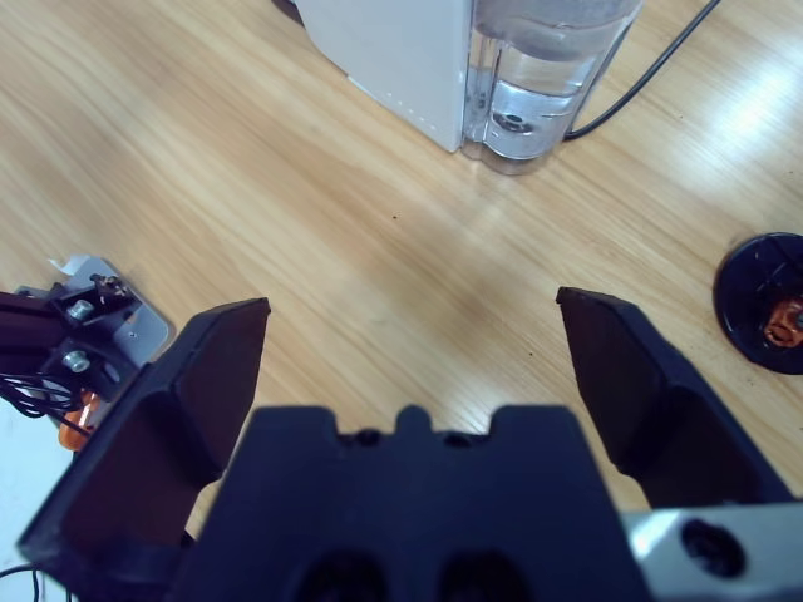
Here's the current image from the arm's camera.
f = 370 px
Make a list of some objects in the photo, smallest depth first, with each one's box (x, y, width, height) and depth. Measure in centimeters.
white coffee machine: [295, 0, 349, 173], 23.1 cm
round black plastic base: [714, 233, 89, 141], 28.0 cm

